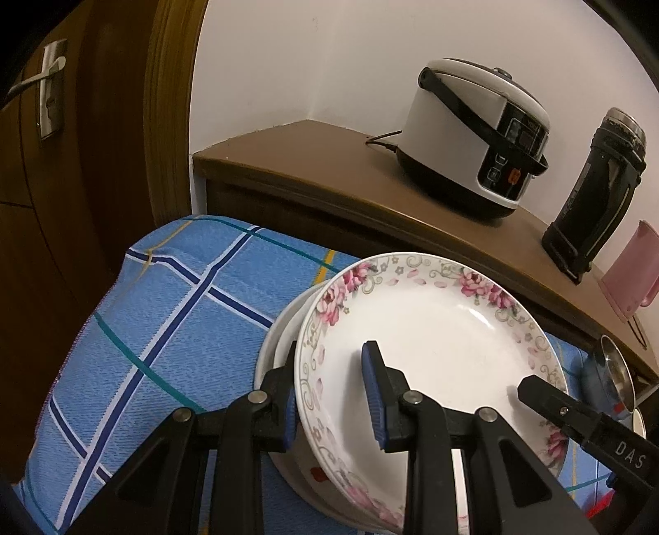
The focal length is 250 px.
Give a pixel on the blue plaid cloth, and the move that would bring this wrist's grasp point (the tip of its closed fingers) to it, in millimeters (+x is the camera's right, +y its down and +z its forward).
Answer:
[165,313], offset (-117, -13, 19)

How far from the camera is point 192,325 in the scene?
5.98 inches

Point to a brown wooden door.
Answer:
[62,206]

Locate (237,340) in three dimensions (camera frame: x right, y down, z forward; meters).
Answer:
(-0.062, 0.037, 0.155)

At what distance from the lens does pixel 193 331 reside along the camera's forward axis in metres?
0.149

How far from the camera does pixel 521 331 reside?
0.483 feet

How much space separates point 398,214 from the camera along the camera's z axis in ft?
0.801

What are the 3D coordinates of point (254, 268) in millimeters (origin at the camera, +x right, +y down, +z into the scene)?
(-64, -12, 200)

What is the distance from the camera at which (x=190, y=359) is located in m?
0.136

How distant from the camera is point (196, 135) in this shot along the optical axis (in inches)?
9.36

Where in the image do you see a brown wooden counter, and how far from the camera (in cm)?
(330, 165), 29.9 cm

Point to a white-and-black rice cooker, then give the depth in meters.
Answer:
(474,140), 0.222 meters

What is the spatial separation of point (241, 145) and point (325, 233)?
0.183 m

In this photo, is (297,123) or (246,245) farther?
(297,123)

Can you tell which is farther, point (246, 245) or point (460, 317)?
point (246, 245)

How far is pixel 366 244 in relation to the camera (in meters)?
0.275

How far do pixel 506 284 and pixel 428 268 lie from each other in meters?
0.160

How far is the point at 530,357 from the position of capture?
0.137m

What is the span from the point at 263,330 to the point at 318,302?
0.066 meters

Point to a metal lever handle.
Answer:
[51, 70]

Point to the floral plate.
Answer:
(433,329)

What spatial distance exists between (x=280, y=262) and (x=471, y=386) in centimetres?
17.6

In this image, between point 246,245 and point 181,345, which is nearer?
point 181,345
